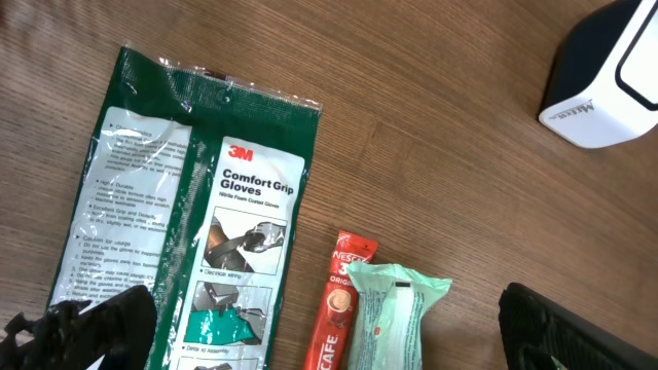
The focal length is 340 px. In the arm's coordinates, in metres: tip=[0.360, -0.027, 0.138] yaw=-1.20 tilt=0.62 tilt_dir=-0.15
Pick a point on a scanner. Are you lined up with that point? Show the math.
Scanner: at (607, 82)
Going straight down, the gripper lands at: (260, 250)
Gap right in the image ~ 0.281 m
Gap up in the image ~ 0.138 m
Image right, in the arm's axes = (cos(yaw), sin(yaw)) = (cos(-1.20), sin(-1.20)) = (0.362, -0.932)
Image up, in the arm's axes = (-sin(yaw), cos(yaw)) = (0.932, 0.362)
Move = gap right * image right + gap up * image up = 0.281 * (0.362, -0.932) + 0.138 * (0.932, 0.362) = (0.230, -0.212) m
Goal = tip + move = (0.360, -0.027) + (0.230, -0.212) = (0.590, -0.239) m
Distance to move = sqrt(0.230**2 + (-0.212)**2) = 0.313 m
Lined up (within 0.02 m)? 0.313 >= 0.02, so no
